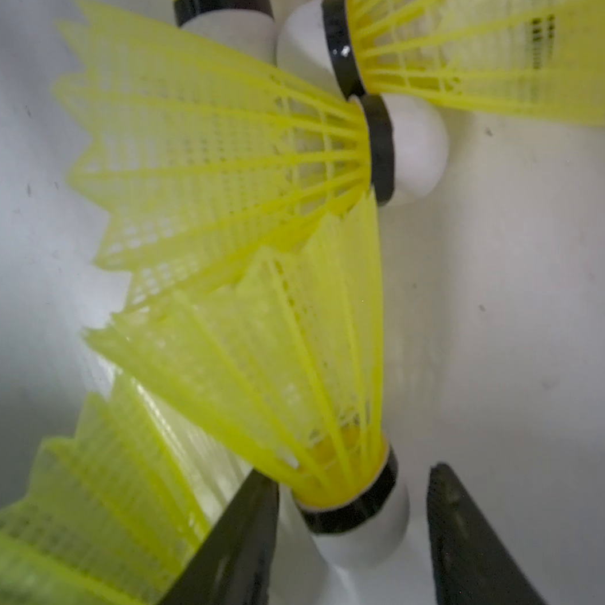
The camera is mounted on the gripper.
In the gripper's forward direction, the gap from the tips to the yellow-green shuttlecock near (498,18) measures 1.3 inches.
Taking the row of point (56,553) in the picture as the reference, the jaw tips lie above it.
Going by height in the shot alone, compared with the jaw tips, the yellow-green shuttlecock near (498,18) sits higher.
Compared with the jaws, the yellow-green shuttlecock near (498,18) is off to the right.
